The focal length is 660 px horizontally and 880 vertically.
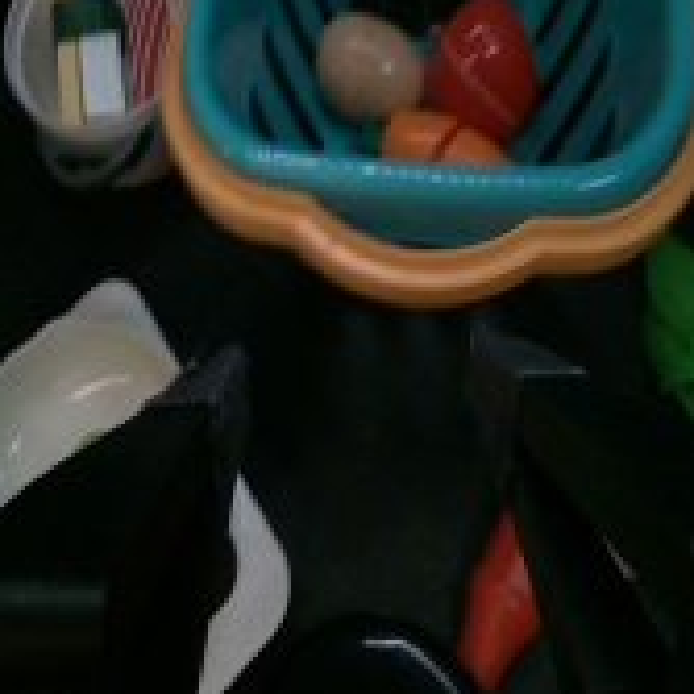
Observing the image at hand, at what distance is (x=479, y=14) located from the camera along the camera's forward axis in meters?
0.300

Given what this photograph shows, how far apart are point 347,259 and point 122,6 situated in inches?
8.91

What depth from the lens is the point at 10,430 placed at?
26.8cm

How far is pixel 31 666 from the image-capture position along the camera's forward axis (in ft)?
0.231

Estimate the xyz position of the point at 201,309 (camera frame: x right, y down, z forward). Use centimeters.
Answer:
(-7.3, -1.4, 32.6)

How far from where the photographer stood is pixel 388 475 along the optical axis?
293mm

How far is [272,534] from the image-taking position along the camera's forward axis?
0.905 ft

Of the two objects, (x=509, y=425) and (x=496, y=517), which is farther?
(x=496, y=517)

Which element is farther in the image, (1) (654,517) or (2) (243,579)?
(2) (243,579)

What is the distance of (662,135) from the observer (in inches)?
7.45

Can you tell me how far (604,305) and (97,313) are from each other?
23.6cm

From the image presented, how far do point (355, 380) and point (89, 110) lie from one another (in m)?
0.166

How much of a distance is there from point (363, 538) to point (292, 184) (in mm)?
133

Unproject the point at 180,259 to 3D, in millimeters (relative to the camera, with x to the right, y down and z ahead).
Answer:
(-87, -34, 336)

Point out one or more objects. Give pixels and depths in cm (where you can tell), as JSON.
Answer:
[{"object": "basket", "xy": [251, 155], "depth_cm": 19.9}, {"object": "small bowl", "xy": [101, 31], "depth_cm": 32.5}, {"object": "white plate", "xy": [51, 446]}, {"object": "egg", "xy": [371, 60], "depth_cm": 30.9}]

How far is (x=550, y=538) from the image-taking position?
0.119m

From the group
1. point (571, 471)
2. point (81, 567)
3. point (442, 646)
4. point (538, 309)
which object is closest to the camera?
point (81, 567)

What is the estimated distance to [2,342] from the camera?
329 millimetres
